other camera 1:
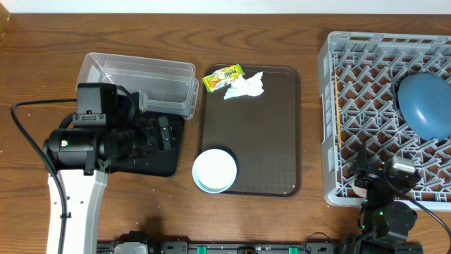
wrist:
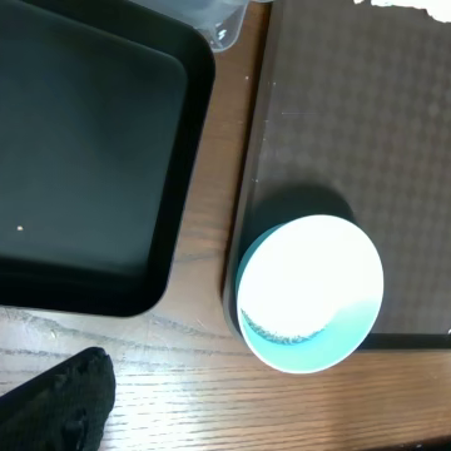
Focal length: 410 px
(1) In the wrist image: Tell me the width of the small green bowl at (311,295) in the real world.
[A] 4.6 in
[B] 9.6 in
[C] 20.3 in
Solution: A
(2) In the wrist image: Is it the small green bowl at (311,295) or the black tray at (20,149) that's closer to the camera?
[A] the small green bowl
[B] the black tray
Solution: B
